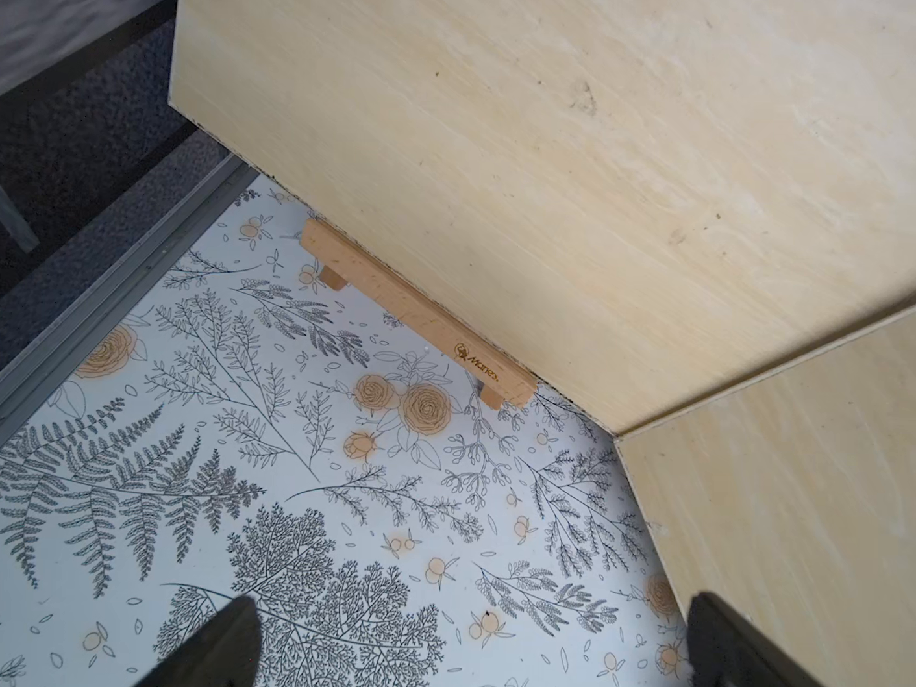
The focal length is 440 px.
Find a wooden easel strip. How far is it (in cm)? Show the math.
Pixel: (339, 254)
Opposite edges: (303, 228), (531, 396)
Apparent size = √((531 - 303)² + (396 - 228)²) = 283 px
Actual size ≈ 19.0 cm
Depth = focal length · actual size / apparent size = 440 · 19.0 / 283 = 29.5 cm
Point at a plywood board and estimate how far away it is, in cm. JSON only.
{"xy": [664, 173], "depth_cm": 23.6}
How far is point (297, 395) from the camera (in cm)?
30.8
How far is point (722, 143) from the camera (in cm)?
22.3
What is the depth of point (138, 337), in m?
0.291
